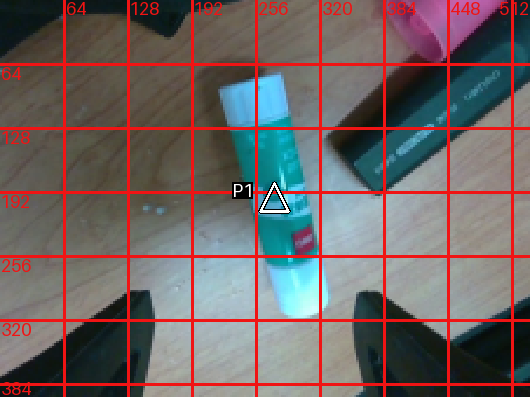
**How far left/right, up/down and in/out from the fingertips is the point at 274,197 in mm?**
right: 6, up: 25 and forward: 22

